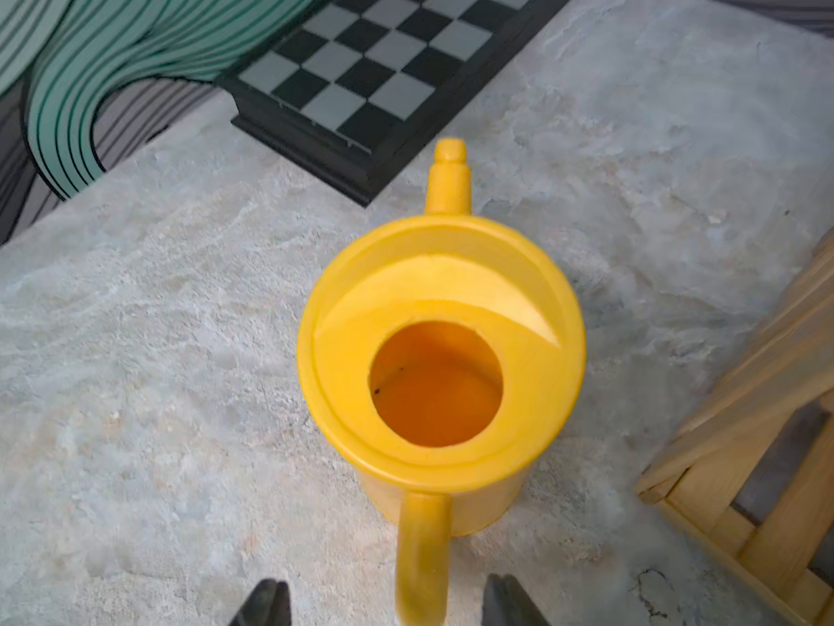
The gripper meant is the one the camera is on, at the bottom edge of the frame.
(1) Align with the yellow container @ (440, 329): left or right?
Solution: Right
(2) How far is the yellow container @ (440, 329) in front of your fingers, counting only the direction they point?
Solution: Around 0.085 m
